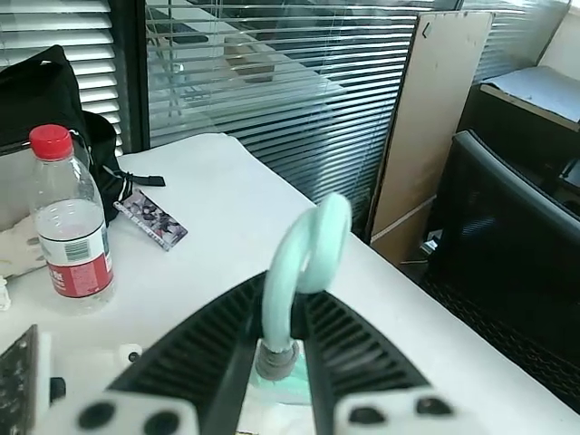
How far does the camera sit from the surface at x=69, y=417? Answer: 2.9 inches.
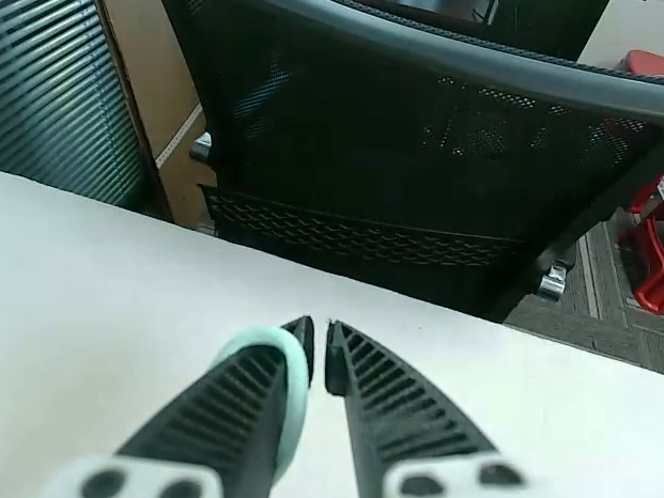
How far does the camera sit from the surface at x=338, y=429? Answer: 12.1 inches.
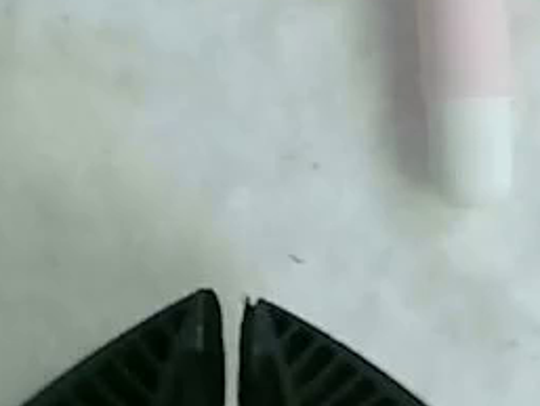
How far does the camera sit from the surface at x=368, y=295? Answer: 6.7 inches.
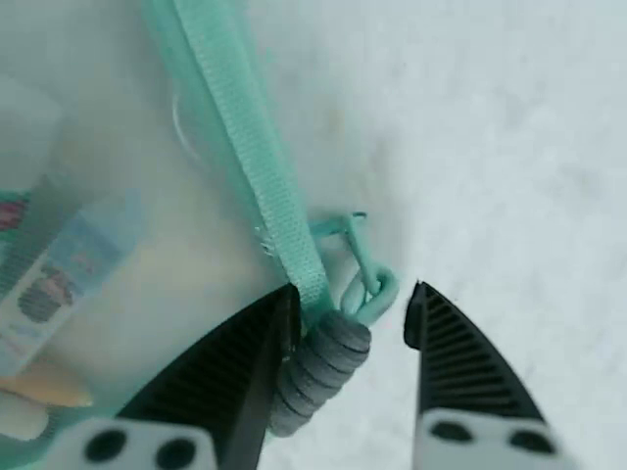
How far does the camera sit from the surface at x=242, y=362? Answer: 3.9 inches.
